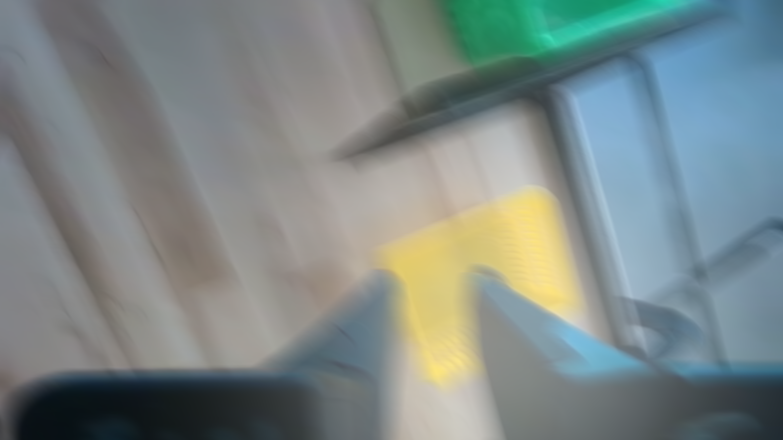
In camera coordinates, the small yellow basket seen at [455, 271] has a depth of 369 millimetres.
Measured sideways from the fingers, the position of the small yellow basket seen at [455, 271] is 41 millimetres to the right.
